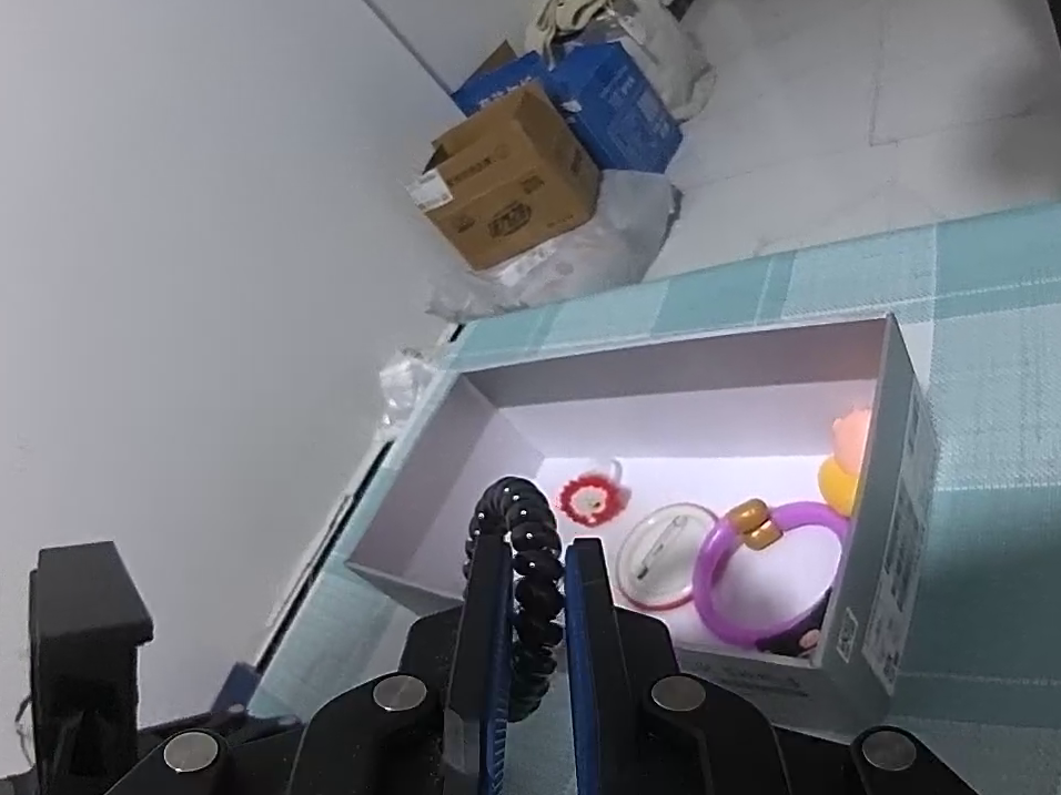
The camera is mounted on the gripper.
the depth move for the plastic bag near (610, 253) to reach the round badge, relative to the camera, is closer
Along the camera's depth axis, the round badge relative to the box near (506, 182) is closer.
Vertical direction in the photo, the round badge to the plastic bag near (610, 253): up.
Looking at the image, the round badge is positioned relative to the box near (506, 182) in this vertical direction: down.
